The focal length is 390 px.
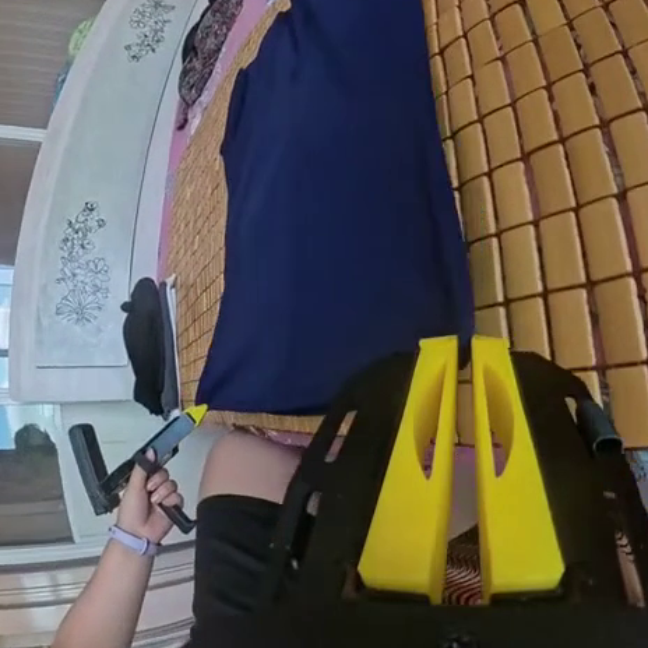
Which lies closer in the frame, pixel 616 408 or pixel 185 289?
pixel 616 408

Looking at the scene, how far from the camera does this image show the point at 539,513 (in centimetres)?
5.7

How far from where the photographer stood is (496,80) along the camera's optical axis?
20.3 cm

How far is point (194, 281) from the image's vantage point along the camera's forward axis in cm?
85.7

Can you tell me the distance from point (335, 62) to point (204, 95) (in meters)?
0.994

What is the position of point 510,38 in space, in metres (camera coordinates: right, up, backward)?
(0.103, 0.187, -0.194)

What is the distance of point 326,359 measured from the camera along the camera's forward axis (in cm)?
34.1

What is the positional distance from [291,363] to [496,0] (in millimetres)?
355

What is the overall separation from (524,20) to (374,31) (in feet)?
0.600

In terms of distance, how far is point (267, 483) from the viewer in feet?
1.697

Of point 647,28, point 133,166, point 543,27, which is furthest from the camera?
point 133,166

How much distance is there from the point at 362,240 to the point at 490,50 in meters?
0.168

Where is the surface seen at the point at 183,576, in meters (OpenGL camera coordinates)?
(-1.060, -1.612, -2.318)

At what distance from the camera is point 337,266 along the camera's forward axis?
336mm

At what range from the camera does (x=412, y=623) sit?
4.5cm

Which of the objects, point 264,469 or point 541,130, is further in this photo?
point 264,469

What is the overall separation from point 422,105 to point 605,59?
0.441 ft

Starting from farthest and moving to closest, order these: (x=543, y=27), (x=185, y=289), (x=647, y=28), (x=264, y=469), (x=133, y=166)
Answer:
(x=133, y=166) → (x=185, y=289) → (x=264, y=469) → (x=543, y=27) → (x=647, y=28)

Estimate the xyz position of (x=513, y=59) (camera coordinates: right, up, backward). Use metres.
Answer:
(0.103, 0.168, -0.192)

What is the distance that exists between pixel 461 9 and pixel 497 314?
0.788ft

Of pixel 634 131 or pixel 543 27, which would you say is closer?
pixel 634 131

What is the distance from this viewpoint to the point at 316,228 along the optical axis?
37.2 cm

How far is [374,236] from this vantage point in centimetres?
29.4
